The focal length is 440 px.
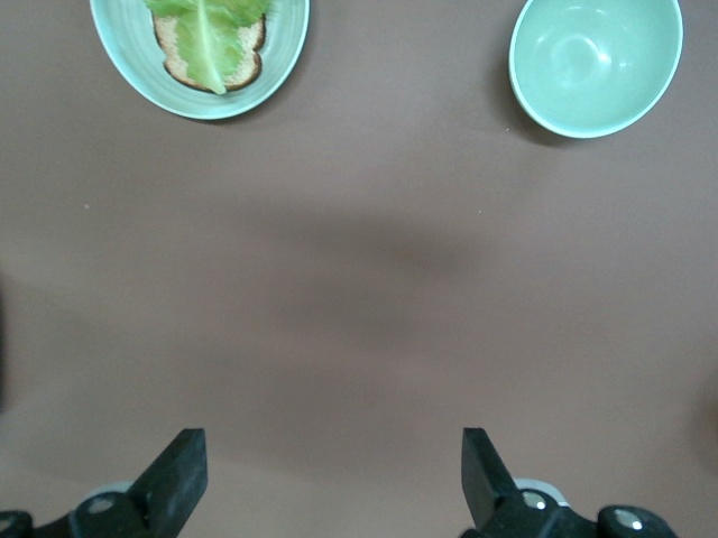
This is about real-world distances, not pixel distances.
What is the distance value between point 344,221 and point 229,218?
12.2cm

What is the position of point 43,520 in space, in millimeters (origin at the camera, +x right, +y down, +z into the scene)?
(-436, 338, 591)

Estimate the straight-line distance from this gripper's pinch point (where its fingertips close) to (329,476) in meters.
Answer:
0.420

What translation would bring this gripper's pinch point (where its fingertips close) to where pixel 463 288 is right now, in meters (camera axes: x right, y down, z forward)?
(0.117, -0.047, 0.295)

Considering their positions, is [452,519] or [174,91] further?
[452,519]

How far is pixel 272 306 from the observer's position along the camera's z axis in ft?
1.575

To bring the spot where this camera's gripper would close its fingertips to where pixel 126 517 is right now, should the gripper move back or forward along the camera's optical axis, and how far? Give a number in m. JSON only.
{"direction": "back", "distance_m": 0.065}

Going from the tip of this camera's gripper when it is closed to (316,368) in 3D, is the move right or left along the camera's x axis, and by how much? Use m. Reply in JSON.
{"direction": "left", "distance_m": 0.042}

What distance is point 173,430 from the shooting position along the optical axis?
0.536 metres

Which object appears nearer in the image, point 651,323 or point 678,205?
point 678,205

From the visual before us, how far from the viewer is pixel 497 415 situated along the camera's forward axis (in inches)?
19.59

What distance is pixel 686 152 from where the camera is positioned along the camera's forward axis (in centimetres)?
40.8

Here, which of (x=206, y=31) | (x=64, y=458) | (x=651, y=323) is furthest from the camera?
(x=64, y=458)

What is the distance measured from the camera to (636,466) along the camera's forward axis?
50.4cm

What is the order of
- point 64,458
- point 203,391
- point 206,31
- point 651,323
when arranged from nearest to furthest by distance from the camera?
point 206,31
point 651,323
point 203,391
point 64,458

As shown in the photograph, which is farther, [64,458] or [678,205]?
[64,458]

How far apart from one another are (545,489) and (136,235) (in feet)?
1.826

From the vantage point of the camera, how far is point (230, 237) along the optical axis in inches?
18.19

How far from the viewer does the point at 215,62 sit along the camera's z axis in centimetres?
38.5

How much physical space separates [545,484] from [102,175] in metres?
0.609

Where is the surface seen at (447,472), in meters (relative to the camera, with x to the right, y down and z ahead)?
(0.102, 0.240, 0.523)

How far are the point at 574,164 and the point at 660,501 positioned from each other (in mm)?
418

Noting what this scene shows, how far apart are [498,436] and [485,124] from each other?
34.7 centimetres

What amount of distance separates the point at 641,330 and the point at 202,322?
1.570 ft

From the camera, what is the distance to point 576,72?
1.275 ft

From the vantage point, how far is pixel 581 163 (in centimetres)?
41.7

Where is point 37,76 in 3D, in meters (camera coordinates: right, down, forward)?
(-0.325, -0.197, 0.431)
